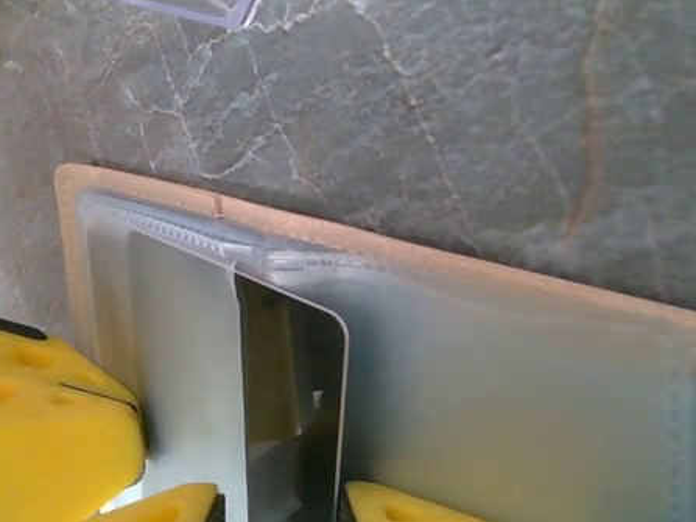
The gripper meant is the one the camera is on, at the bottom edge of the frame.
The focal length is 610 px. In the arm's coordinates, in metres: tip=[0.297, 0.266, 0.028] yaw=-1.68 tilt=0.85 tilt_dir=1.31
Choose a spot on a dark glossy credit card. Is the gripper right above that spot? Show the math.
Dark glossy credit card: pixel (290, 426)
Where the gripper would land: (301, 497)
Offset right in the picture ≈ -0.003 m
Offset up in the picture ≈ 0.011 m
Picture right, in the arm's axes = (cos(yaw), sin(yaw)) = (cos(-1.68), sin(-1.68)) = (-0.109, -0.994)
Picture up, in the arm's axes = (-sin(yaw), cos(yaw)) = (0.994, -0.109)
Move = offset right · picture right + offset up · picture up = -0.003 · (-0.109, -0.994) + 0.011 · (0.994, -0.109) = (0.011, 0.002) m
Goal = tip + move = (0.297, 0.266) + (0.011, 0.002) = (0.308, 0.268) m
Distance to move = √(0.011² + 0.002²) = 0.011 m
Lined up (within 0.02 m)? 0.011 < 0.02, so yes
